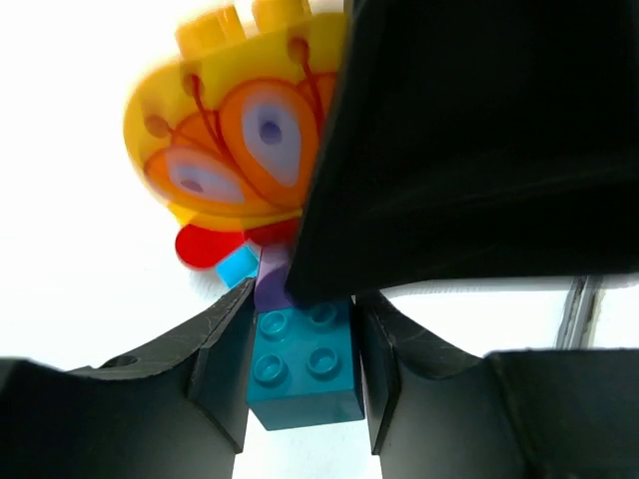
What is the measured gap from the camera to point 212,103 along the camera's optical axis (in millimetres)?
75

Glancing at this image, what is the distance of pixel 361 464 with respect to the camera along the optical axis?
0.34m

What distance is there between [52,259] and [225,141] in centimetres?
32.7

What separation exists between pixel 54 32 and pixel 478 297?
47.1 cm

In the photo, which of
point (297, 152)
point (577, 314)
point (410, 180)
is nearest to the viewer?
point (410, 180)

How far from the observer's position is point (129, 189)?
1.140ft

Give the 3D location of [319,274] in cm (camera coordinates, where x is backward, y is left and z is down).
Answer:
(-8.9, 0.1, 0.7)

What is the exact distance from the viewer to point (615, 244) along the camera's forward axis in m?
0.07

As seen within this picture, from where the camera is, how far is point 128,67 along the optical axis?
363 millimetres

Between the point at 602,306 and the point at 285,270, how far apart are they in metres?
0.40

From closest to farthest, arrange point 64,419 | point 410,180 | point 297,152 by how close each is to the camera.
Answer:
point 64,419, point 410,180, point 297,152

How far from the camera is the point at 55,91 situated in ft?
1.15

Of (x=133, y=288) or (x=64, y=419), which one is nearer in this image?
(x=64, y=419)

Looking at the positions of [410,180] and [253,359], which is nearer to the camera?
[410,180]

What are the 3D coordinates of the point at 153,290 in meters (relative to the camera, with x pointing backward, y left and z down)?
(-0.338, 0.147, 0.040)

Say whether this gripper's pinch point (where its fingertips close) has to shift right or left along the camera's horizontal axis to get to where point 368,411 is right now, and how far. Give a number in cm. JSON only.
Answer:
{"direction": "right", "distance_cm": 2.1}

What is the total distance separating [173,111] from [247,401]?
76 millimetres

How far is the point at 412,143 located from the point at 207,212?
0.180ft

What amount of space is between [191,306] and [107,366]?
0.923 feet

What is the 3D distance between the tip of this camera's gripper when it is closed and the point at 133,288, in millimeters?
245

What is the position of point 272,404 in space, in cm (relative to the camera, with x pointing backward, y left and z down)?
(-10.8, 1.4, 4.4)

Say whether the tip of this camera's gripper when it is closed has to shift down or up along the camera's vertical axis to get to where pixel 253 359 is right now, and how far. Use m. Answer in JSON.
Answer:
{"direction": "down", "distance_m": 0.017}

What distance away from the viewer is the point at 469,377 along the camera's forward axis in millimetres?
41

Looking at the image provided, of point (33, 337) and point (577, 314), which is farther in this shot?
point (577, 314)

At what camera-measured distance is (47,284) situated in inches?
12.91

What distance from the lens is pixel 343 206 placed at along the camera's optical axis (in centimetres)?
7.4

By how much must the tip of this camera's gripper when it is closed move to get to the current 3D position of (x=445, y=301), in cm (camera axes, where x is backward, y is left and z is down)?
(-22.1, -12.3, 3.8)
